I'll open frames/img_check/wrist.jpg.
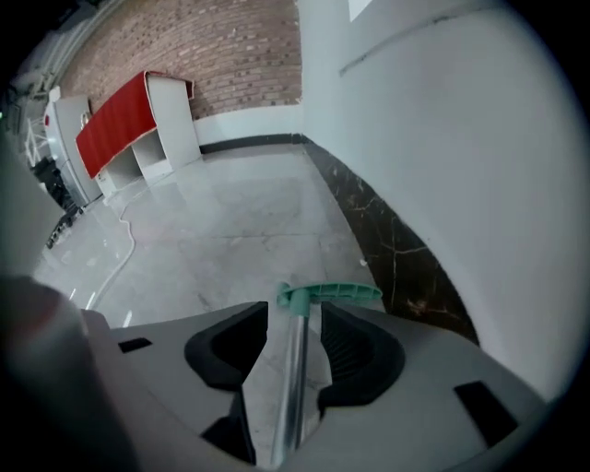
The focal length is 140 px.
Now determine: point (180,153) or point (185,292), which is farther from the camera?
point (180,153)
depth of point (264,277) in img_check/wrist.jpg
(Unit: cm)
18.2 cm
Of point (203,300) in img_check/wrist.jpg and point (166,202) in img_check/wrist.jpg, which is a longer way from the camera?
point (166,202) in img_check/wrist.jpg
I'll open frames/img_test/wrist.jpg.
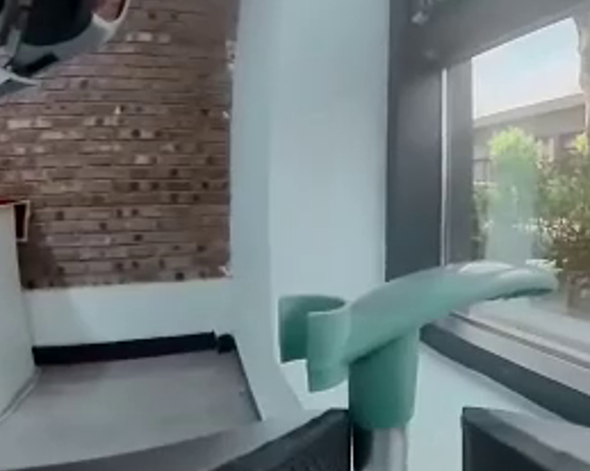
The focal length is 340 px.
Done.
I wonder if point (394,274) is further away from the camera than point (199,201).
nope
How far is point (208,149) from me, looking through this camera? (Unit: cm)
169.6 cm
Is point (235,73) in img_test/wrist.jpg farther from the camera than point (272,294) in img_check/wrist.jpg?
yep
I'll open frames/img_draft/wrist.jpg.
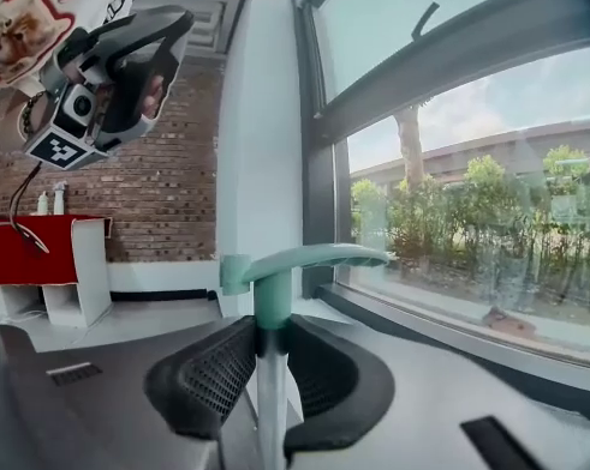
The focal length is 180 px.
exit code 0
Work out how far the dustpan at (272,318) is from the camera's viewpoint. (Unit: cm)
10.0 cm
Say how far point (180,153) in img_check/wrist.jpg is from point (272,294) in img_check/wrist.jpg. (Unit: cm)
124.8 cm
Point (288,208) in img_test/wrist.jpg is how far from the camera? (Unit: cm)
65.7 cm
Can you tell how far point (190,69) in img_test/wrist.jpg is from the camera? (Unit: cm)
163.2 cm
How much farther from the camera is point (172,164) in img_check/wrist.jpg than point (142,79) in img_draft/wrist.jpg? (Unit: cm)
65.1 cm
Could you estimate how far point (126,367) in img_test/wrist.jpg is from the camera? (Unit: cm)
152.7 cm
